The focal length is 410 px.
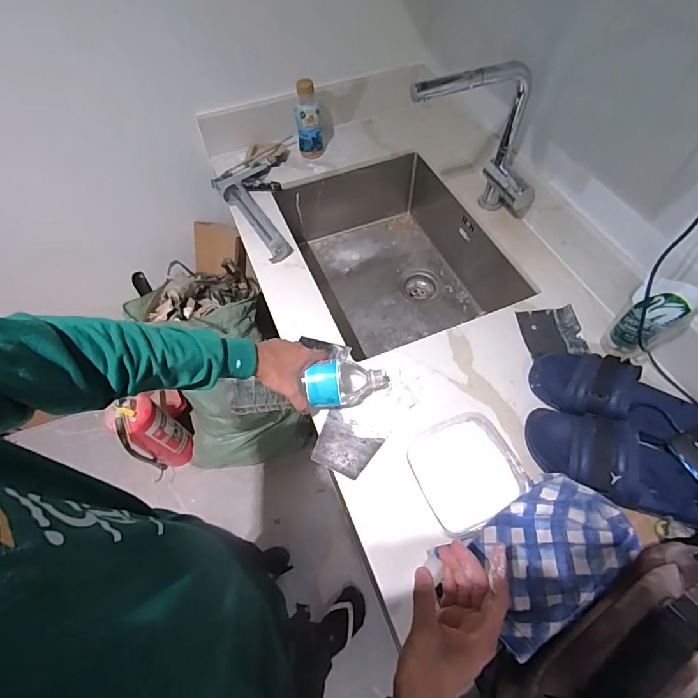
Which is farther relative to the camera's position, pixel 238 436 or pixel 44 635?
pixel 238 436

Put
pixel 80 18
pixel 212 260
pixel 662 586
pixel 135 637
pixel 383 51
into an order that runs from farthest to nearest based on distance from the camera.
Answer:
1. pixel 212 260
2. pixel 383 51
3. pixel 80 18
4. pixel 662 586
5. pixel 135 637

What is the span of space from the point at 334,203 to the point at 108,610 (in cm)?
119.2

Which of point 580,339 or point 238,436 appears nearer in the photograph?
point 580,339

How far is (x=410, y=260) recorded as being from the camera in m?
1.165

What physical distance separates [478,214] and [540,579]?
0.756 m

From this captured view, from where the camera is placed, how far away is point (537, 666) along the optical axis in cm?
44.2

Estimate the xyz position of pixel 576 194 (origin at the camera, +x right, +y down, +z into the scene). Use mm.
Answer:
(434, -294, 780)

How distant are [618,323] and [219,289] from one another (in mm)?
963

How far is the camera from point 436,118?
41.50 inches

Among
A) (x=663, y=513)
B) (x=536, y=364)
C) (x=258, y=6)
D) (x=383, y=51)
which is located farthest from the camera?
(x=383, y=51)

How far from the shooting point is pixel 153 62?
1012 millimetres

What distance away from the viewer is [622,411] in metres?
0.613

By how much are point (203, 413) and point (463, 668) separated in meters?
0.977

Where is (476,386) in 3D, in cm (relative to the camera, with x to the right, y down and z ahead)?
(22.1, 6.6, 71.0)

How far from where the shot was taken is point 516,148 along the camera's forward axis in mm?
885

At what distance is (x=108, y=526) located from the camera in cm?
32.1

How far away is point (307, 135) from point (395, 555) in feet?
3.073

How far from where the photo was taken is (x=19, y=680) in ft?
0.655

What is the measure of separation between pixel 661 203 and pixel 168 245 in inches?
47.42

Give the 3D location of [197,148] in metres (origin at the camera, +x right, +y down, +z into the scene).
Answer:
(-0.391, -0.516, 1.055)

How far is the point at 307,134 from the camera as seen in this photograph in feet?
3.288

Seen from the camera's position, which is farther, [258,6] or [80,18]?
[258,6]
